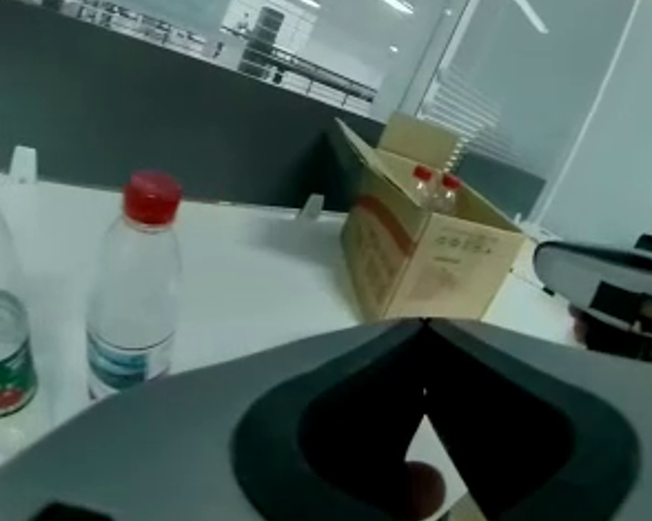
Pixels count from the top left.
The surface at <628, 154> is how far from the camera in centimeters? 118.8
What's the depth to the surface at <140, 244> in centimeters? 19.5
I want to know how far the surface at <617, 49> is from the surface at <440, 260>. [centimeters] 187.9
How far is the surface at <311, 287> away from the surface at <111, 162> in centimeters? 37.8
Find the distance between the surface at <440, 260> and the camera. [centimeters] 44.1
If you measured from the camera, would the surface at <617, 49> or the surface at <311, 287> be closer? surface at <311, 287>
